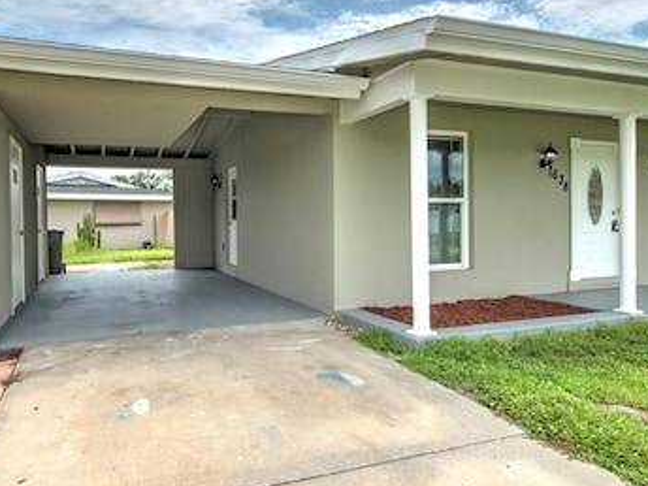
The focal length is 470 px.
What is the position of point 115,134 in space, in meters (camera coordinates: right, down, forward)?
(-3.35, -1.74, 7.03)

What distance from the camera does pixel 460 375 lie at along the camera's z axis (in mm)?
3889

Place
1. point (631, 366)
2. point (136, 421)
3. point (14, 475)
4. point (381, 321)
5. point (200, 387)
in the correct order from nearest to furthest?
point (14, 475) < point (136, 421) < point (200, 387) < point (631, 366) < point (381, 321)

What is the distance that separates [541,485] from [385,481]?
2.39 feet

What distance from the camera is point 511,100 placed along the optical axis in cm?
509

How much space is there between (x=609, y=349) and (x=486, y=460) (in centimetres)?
272

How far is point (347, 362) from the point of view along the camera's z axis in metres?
4.22

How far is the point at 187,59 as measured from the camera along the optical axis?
426cm

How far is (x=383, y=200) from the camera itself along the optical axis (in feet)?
19.8

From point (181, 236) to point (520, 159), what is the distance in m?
7.56

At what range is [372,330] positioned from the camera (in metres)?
5.13

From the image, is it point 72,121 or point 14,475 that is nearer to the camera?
point 14,475

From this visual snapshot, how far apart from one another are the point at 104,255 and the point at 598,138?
14767 millimetres

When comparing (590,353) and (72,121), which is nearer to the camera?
(590,353)

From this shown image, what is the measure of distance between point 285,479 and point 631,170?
5.46m

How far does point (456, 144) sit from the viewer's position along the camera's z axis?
654 cm

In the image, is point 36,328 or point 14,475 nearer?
point 14,475

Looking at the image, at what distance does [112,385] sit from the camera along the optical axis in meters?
3.42

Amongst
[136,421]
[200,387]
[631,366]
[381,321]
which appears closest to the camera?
[136,421]

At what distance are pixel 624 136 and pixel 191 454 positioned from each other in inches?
233

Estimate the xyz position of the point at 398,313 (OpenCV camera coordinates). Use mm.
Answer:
(795, 810, 5784)

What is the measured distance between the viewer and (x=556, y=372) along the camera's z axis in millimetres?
4057

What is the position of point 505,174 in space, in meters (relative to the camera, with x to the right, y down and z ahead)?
(2.33, -0.95, 6.79)
